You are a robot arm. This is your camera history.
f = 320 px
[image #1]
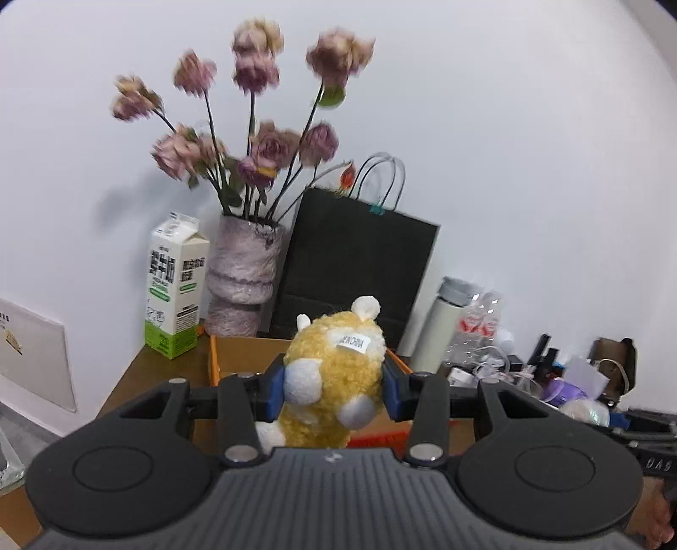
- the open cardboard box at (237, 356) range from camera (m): 0.503
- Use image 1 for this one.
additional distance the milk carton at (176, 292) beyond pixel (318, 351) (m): 0.305
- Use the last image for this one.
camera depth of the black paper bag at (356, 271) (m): 0.584
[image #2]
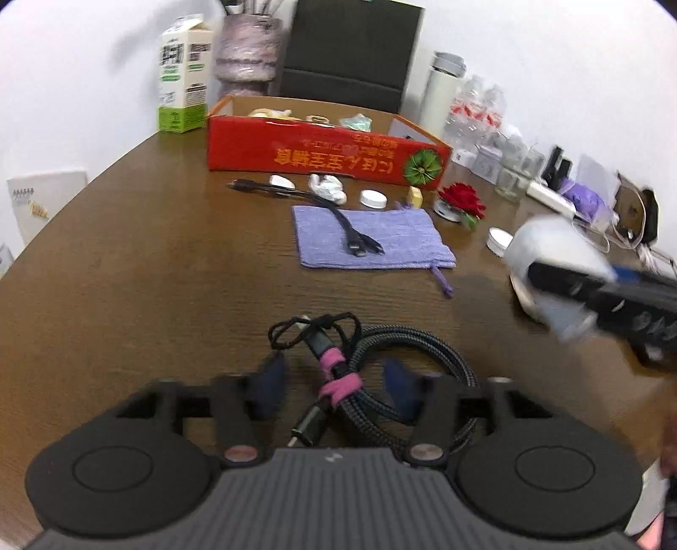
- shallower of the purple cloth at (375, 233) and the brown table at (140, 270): brown table
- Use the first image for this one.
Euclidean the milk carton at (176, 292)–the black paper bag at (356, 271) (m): 0.317
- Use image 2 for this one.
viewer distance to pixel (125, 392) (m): 0.137
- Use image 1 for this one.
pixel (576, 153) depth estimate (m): 0.685
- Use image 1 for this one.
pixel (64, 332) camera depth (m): 0.629
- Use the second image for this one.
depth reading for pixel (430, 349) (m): 0.189
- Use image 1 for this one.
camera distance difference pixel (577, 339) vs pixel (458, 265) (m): 0.170
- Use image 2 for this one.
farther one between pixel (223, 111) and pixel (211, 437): pixel (223, 111)
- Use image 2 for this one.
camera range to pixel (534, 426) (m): 0.060
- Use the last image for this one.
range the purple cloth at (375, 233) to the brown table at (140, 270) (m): 0.208
